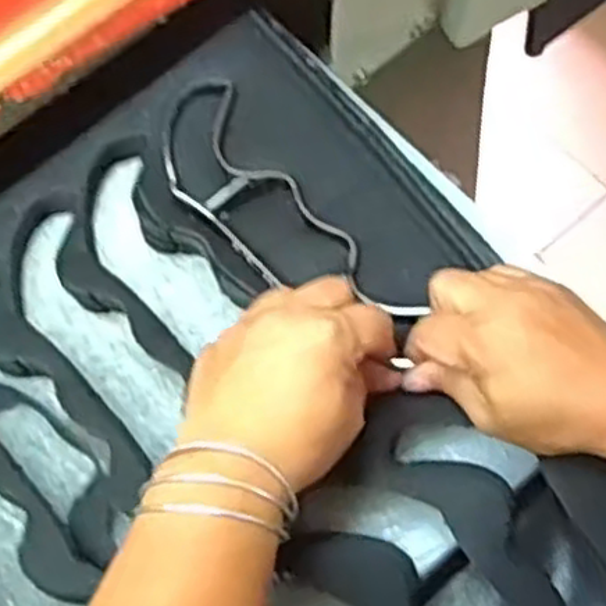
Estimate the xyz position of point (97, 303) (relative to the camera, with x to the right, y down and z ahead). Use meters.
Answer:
(-0.111, 0.002, 0.531)

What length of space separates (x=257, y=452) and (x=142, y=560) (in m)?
0.068

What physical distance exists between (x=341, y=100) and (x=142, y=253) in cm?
14.7

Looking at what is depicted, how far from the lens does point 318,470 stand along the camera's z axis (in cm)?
41.3

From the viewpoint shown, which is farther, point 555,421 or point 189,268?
point 189,268

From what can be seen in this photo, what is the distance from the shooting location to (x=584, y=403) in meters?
0.402

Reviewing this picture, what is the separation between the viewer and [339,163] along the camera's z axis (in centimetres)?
53.2

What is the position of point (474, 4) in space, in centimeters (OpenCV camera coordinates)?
(12.2, -20.7, 65.3)

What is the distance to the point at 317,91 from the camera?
0.555 m

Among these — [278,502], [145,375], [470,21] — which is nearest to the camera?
[278,502]

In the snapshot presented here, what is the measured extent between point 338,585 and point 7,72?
1.006 ft

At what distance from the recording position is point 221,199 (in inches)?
21.06

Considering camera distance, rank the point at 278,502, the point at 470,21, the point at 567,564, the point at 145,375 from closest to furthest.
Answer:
1. the point at 278,502
2. the point at 567,564
3. the point at 145,375
4. the point at 470,21

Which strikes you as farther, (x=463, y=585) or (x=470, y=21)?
(x=470, y=21)

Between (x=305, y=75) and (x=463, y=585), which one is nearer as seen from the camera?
(x=463, y=585)

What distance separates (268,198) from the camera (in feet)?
1.752

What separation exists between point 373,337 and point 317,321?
3.4 cm

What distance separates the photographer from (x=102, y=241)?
0.565m

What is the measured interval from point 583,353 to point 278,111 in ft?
0.782

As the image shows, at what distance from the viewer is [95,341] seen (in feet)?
1.760

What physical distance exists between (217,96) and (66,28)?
88mm

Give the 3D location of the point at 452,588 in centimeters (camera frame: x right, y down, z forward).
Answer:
(8.2, 15.9, 48.8)

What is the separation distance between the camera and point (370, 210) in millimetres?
518
